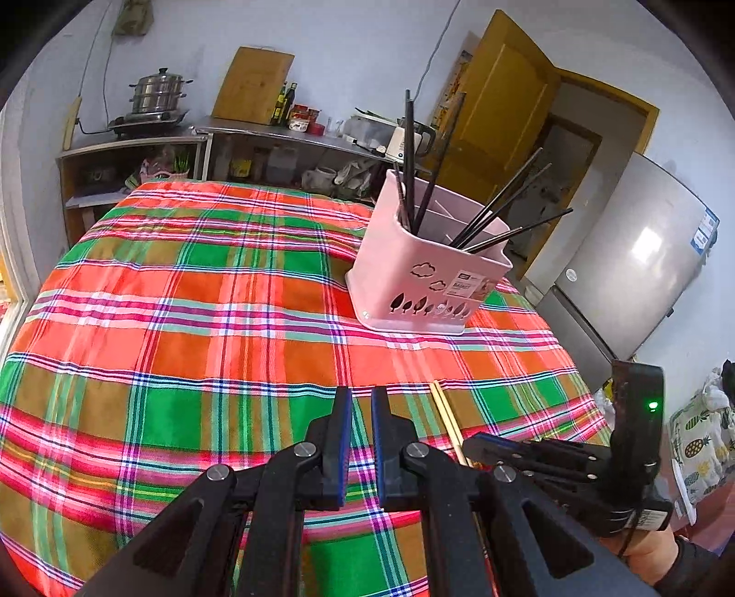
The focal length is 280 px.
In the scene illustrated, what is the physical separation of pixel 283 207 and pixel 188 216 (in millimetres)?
182

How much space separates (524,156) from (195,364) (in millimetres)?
2281

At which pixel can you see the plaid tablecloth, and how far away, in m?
(183, 321), 0.206 m

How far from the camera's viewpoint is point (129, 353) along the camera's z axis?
16.4cm

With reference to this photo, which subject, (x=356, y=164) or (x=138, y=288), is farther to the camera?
(x=356, y=164)

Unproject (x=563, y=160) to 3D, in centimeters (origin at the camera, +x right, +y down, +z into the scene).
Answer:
(250.5, -201.5, 245.2)

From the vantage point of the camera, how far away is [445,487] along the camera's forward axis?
6.2 cm

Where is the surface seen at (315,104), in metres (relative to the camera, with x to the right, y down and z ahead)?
(-0.273, -1.219, 1.227)

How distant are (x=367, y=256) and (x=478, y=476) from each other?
0.26m

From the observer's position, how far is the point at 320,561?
0.12 m

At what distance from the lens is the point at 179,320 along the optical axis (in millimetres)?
205

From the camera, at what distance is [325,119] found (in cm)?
131.8

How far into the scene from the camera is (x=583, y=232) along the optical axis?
2.11 m

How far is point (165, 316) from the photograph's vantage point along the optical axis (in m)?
0.20

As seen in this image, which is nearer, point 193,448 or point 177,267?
point 193,448

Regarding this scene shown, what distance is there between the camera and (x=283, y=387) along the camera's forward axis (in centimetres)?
20.5

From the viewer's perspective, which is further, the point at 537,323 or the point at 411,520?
the point at 537,323

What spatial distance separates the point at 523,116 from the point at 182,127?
2000 mm
